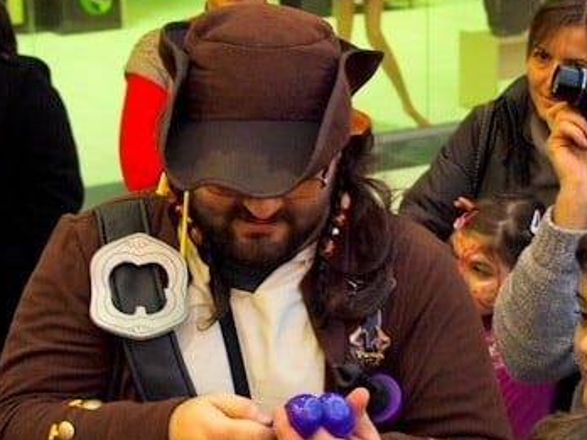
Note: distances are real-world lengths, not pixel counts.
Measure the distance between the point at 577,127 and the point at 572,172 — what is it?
92 mm

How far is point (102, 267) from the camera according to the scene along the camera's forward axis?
220cm

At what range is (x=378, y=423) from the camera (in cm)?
220

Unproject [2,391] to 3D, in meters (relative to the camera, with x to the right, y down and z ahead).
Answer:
(-0.38, 0.22, 2.24)

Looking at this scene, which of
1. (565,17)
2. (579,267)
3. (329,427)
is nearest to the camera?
(329,427)

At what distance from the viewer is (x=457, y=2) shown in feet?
29.5

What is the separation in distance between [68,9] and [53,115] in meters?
3.46

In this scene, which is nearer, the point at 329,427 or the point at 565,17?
the point at 329,427

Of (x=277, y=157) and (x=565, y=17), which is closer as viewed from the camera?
(x=277, y=157)

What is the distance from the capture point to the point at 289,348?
2.20 m

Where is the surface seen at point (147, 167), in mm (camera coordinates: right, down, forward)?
(-317, -113, 3771)

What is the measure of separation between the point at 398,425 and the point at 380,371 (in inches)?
2.9

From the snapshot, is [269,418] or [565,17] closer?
[269,418]

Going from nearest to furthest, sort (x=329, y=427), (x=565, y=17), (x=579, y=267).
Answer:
(x=329, y=427) → (x=579, y=267) → (x=565, y=17)

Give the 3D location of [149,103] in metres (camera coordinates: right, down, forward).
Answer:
(-0.31, -0.25, 3.76)

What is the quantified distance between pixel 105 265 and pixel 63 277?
0.24 ft

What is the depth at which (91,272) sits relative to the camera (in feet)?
7.22

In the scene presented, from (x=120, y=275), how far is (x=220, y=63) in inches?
11.9

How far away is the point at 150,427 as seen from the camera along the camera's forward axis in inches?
80.1

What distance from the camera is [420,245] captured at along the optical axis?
2287 millimetres

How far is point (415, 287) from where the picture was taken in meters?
2.24

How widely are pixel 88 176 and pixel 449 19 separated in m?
2.14

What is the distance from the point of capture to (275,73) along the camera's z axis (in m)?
2.11
